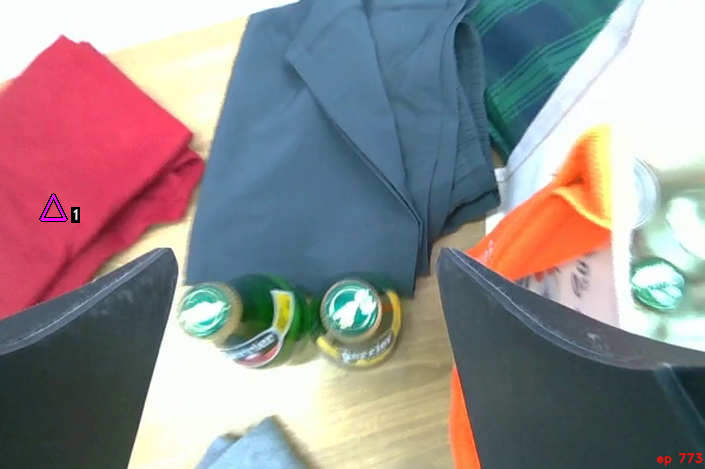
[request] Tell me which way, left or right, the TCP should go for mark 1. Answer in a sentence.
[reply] Pretty sure it's left.
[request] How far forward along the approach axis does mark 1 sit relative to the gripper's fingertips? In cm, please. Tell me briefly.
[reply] 18.9 cm more.
